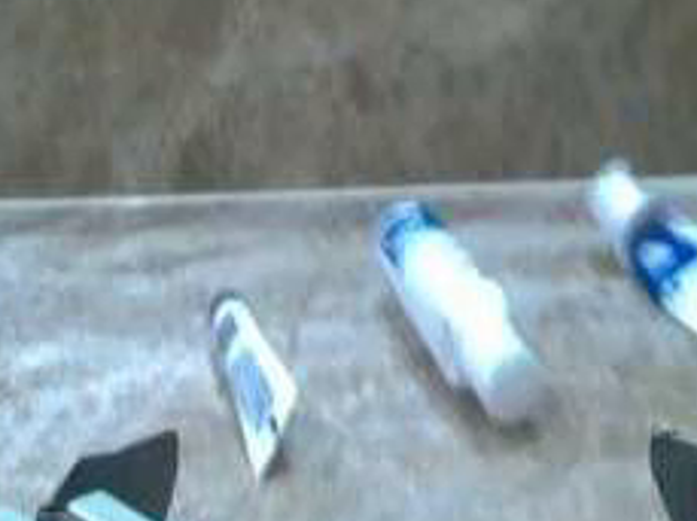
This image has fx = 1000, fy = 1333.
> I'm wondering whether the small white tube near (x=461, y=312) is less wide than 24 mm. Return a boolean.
false
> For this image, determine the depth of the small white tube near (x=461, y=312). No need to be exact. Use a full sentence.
The camera is separated from the small white tube near (x=461, y=312) by 437 mm.
